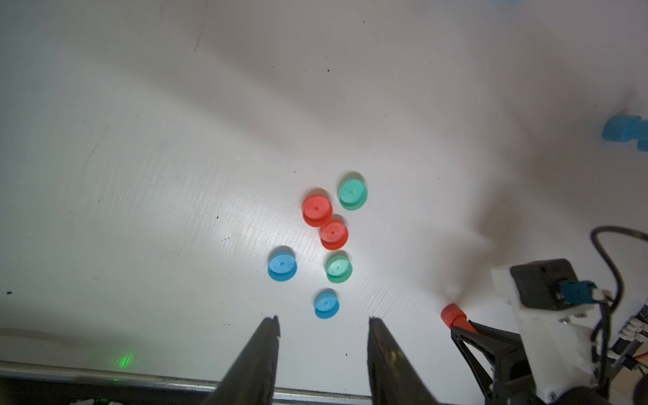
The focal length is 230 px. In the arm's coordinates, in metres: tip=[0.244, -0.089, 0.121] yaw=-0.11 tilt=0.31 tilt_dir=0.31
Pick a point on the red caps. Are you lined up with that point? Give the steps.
Red caps: at (317, 209)
Going straight down, the gripper lands at: (286, 220)
Error right in the picture ~ 0.026 m
Error up in the picture ~ 0.008 m
Picture right, in the arm's axes = (cos(yaw), sin(yaw)) = (cos(-0.11), sin(-0.11)) = (0.994, -0.110)
Picture up, in the arm's axes = (-sin(yaw), cos(yaw)) = (0.110, 0.994)
Move = error right * picture right + error up * picture up = 0.026 * (0.994, -0.110) + 0.008 * (0.110, 0.994) = (0.027, 0.005) m
New position = tip + move = (0.244, -0.089) + (0.027, 0.005) = (0.271, -0.084) m
Distance to move = sqrt(0.027**2 + 0.005**2) = 0.027 m
Lined up (within 0.02 m)? 0.027 >= 0.02, so no
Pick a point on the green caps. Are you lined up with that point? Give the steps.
Green caps: at (352, 194)
Going straight down, the gripper lands at: (286, 220)
Error right in the picture ~ 0.058 m
Error up in the picture ~ 0.019 m
Picture right, in the arm's axes = (cos(yaw), sin(yaw)) = (cos(-0.11), sin(-0.11)) = (0.994, -0.110)
Picture up, in the arm's axes = (-sin(yaw), cos(yaw)) = (0.110, 0.994)
Move = error right * picture right + error up * picture up = 0.058 * (0.994, -0.110) + 0.019 * (0.110, 0.994) = (0.060, 0.013) m
New position = tip + move = (0.244, -0.089) + (0.060, 0.013) = (0.304, -0.076) m
Distance to move = sqrt(0.060**2 + 0.013**2) = 0.061 m
Lined up (within 0.02 m)? 0.061 >= 0.02, so no
